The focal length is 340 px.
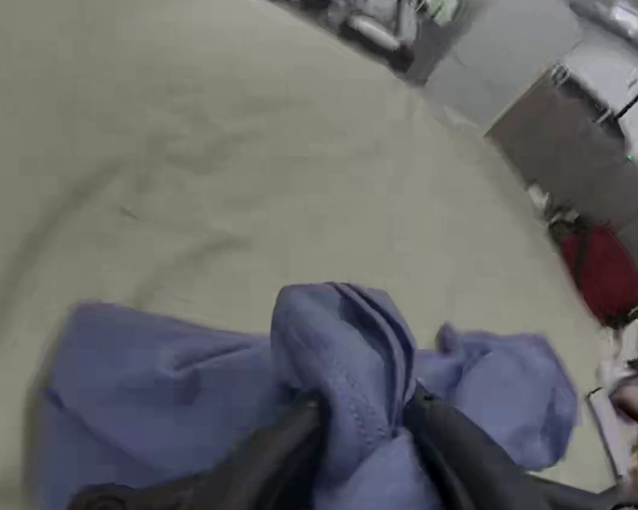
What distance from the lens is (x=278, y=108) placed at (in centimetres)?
39.5

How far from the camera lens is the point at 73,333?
144 millimetres

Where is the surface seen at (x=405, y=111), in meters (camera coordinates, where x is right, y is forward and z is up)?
(0.181, 0.679, 0.310)

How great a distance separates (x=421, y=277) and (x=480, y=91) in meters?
3.429

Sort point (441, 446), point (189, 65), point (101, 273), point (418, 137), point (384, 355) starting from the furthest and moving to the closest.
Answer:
1. point (418, 137)
2. point (189, 65)
3. point (101, 273)
4. point (384, 355)
5. point (441, 446)

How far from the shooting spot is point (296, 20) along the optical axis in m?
0.714

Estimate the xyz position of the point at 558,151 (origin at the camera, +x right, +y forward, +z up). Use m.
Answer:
(0.764, 0.886, 0.332)

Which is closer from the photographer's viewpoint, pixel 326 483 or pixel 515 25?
pixel 326 483

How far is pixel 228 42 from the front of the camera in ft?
1.448

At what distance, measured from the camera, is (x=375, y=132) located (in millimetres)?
505

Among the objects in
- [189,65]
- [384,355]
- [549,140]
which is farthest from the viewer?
[549,140]

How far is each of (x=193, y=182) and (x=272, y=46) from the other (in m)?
0.401

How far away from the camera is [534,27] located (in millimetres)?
2317

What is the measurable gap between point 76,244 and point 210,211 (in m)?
0.100

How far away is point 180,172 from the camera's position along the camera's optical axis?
9.98 inches

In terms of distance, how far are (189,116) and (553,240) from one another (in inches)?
34.06

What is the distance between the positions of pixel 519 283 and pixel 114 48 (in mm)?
626

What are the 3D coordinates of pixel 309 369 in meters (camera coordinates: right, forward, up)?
(-0.003, 0.100, -0.034)

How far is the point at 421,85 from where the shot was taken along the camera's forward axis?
2.940 metres

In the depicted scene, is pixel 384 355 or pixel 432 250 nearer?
pixel 384 355

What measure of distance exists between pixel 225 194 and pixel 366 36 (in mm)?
2888

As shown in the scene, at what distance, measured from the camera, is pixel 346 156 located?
40.8 cm

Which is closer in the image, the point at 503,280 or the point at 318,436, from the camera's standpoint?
the point at 318,436
